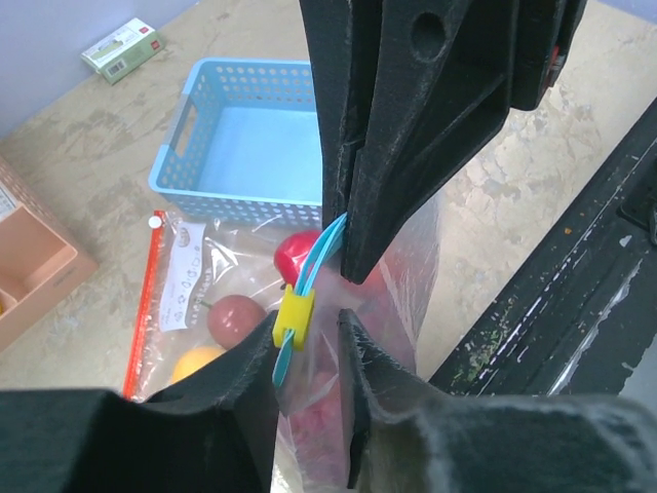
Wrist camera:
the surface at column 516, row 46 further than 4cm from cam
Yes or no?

yes

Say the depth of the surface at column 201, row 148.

54.0cm

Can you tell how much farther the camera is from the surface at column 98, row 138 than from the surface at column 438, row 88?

48.0cm

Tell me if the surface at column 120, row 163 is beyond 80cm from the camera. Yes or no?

no

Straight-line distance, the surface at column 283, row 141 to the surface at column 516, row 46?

47.7cm

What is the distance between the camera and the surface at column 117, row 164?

57.2cm

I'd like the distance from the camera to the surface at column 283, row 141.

56.1cm

